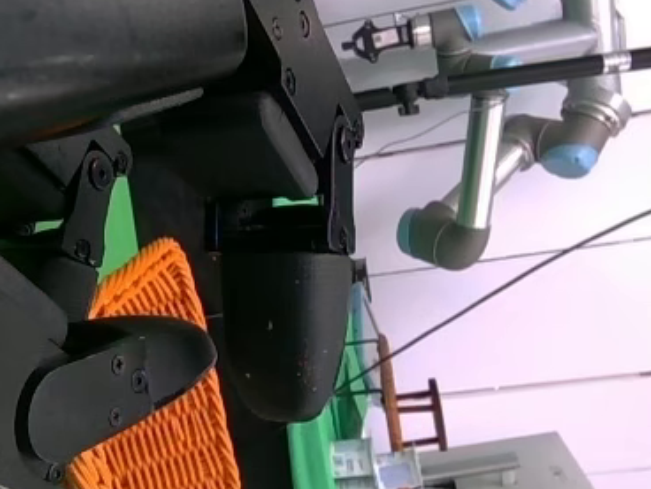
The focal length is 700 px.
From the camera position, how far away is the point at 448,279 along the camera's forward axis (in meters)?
2.084

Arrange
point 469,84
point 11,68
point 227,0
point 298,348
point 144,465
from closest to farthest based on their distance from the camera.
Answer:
point 11,68 < point 227,0 < point 298,348 < point 144,465 < point 469,84

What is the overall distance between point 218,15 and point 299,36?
1.17 inches

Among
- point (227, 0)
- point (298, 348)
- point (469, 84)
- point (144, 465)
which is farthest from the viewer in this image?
point (469, 84)

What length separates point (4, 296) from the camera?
9.0cm

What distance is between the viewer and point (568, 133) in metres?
1.627

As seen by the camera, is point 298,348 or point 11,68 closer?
point 11,68

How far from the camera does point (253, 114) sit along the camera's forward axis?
0.112 metres

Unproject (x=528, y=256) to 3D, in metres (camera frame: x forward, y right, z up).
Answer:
(2.031, 0.574, -0.033)

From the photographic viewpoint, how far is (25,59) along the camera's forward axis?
0.067 metres

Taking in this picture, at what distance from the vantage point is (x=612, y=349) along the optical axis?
6.678 ft

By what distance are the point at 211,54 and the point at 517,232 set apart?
6.575 feet

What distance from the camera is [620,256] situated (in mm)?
1999

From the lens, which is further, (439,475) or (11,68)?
(439,475)

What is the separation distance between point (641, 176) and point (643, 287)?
313mm

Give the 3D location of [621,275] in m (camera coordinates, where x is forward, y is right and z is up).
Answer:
(2.006, 0.825, -0.087)

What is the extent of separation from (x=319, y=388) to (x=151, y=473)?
0.343 metres

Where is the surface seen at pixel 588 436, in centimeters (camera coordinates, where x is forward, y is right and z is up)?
(211.1, 77.7, -57.1)

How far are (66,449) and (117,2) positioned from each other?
63 millimetres

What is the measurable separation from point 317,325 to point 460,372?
2.014m

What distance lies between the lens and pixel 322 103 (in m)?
0.128

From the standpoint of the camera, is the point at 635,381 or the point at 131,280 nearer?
the point at 131,280

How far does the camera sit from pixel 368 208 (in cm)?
200.2
